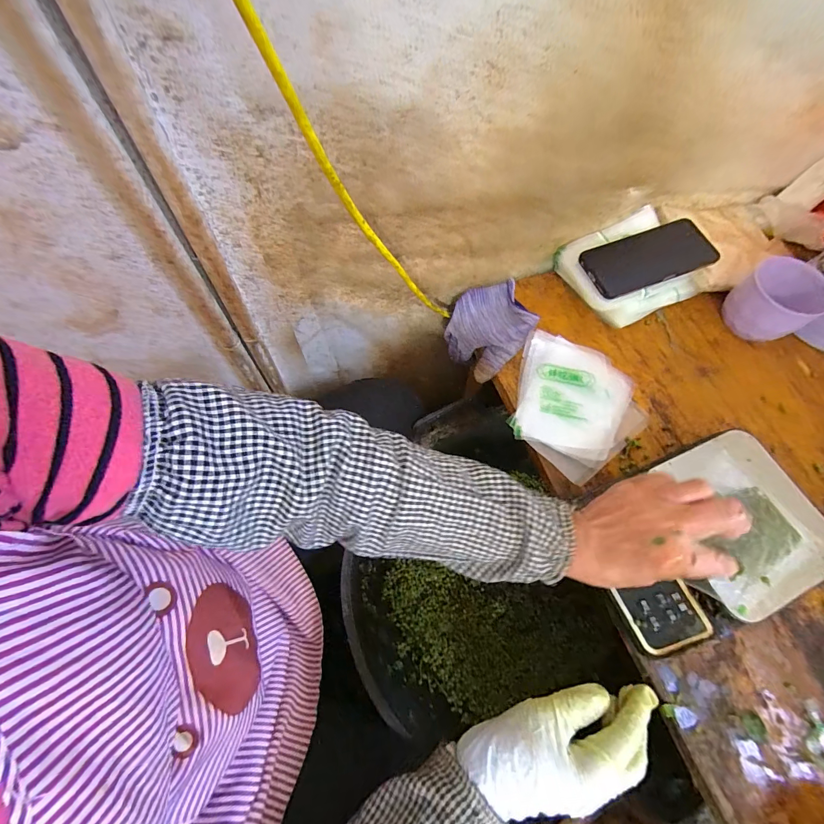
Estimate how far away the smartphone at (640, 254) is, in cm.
48.9
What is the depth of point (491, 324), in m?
0.475
